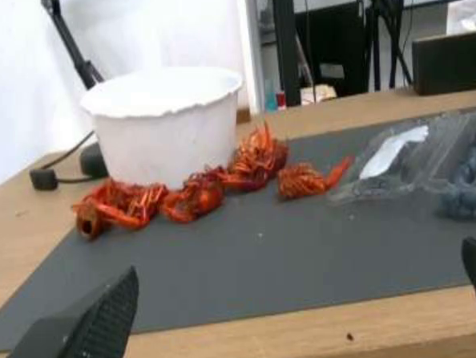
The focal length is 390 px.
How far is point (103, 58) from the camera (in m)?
0.830
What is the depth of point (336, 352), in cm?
25.2
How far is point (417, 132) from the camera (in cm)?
45.6
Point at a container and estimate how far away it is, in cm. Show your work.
Pixel: (165, 121)
Edge pixels: (94, 128), (235, 128)
Size in the image = 235 - 94 = 141 px
True size ~ 18.3 cm
Depth = focal length * true size / size in the image = 390 * 18.3 / 141 = 50.6 cm
